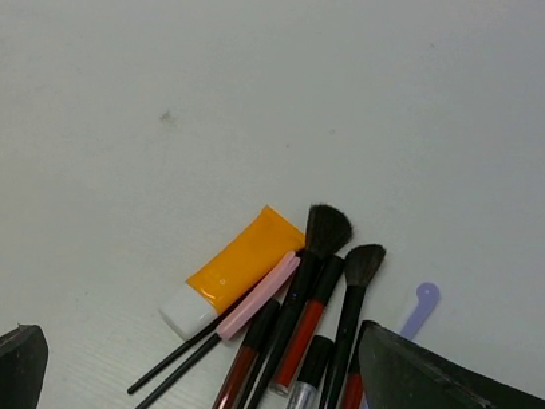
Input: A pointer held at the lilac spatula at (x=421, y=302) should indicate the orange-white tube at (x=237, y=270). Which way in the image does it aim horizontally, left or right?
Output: left
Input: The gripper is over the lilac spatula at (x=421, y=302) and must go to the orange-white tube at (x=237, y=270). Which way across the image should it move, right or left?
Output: left
